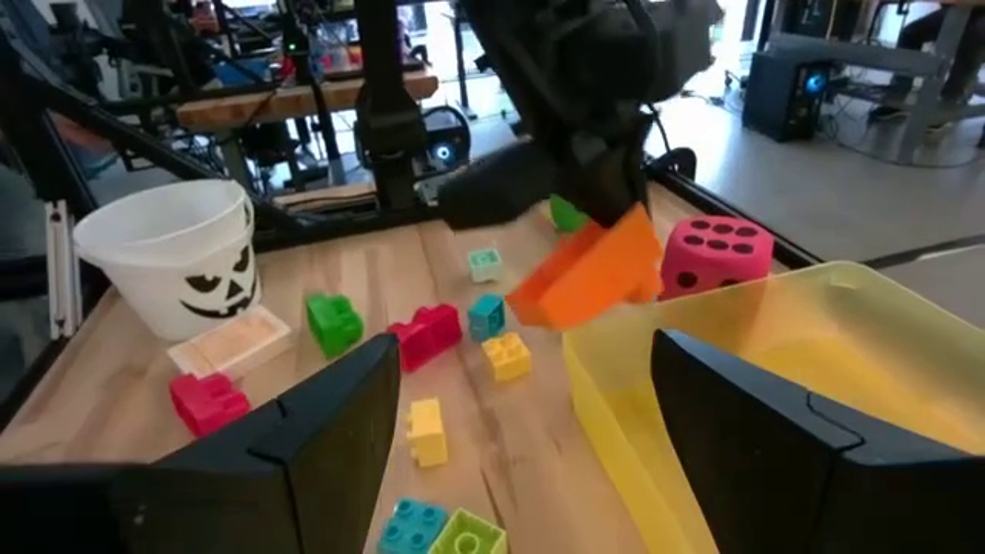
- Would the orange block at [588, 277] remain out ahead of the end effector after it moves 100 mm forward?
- yes
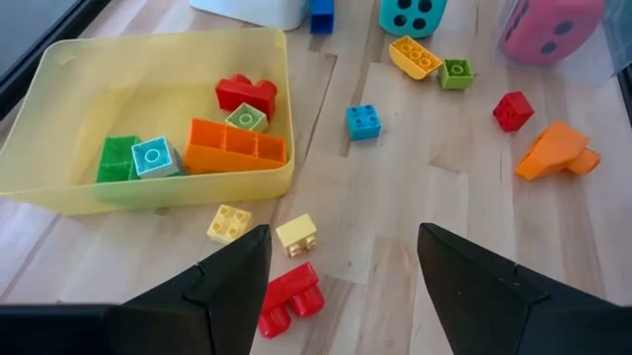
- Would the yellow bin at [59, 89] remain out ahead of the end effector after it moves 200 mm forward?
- yes
